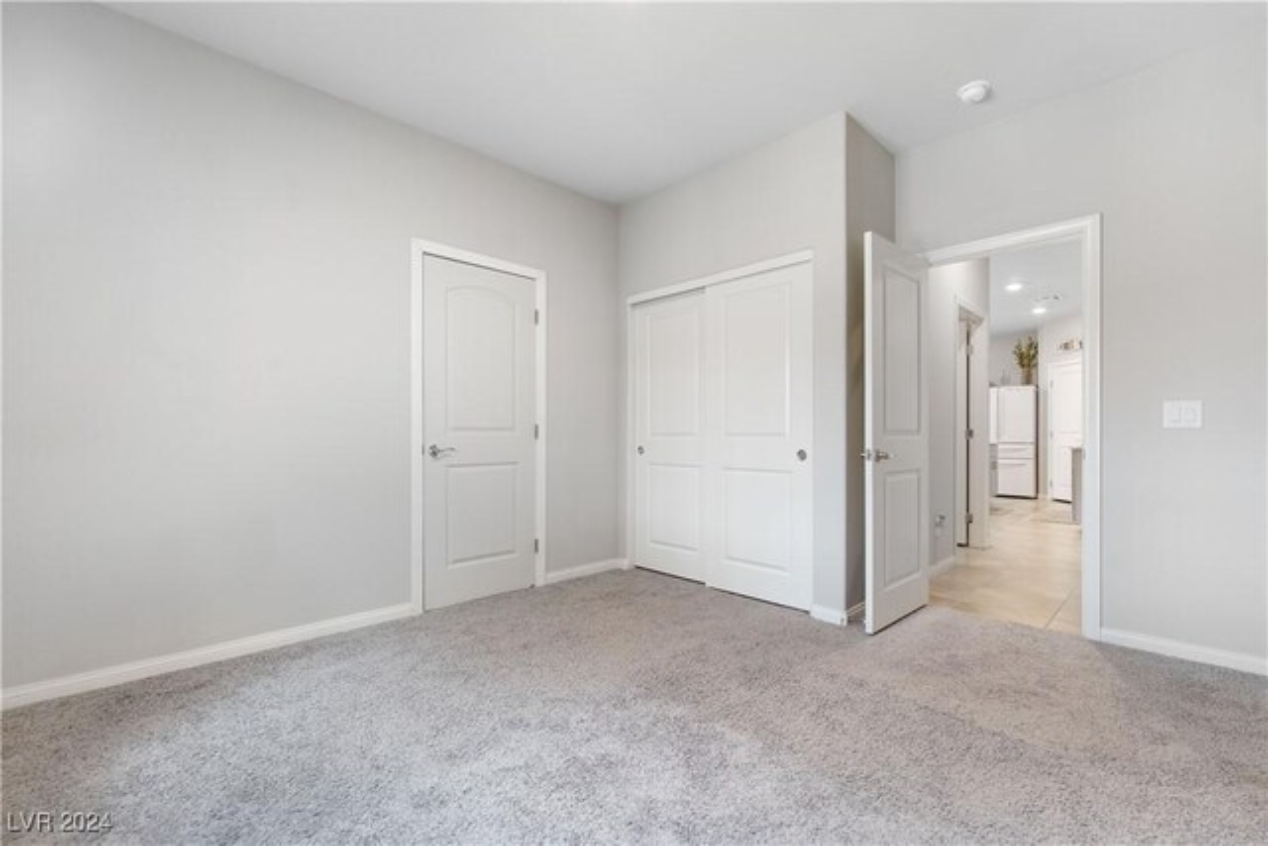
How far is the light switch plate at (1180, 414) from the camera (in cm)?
256.7
